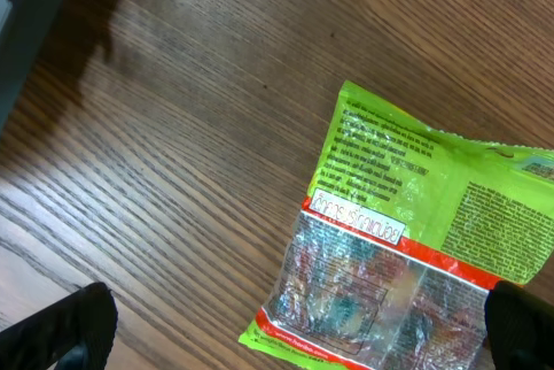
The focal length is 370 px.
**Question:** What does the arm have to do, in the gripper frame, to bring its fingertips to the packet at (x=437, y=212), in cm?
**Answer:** right: 6.9, down: 3.0, forward: 9.1

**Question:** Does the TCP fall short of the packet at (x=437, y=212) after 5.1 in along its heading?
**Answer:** no

